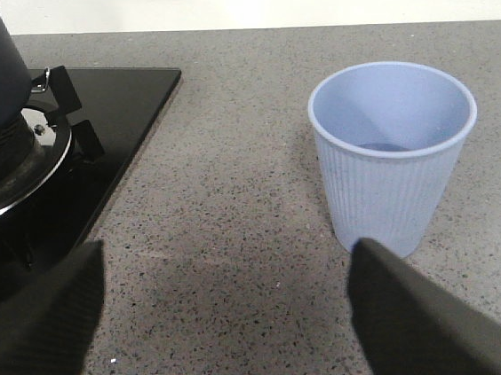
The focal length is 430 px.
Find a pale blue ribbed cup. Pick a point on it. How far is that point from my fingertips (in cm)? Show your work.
Where the fingertips would meet: at (235, 270), depth ≈ 11.7 cm
Pale blue ribbed cup: at (392, 121), depth ≈ 27.4 cm
Forward = object depth - fingertip depth = 27.4 - 11.7 = 15.7 cm
Right of the fingertips ≈ 9.9 cm
Down from the fingertips ≈ -5.1 cm
Distance = √(forward² + right² + down²) = √(15.7² + 9.9² + (-5.1)²) = 19.2 cm
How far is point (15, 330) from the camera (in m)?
0.073
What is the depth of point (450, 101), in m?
0.237
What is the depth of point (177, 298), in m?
0.286
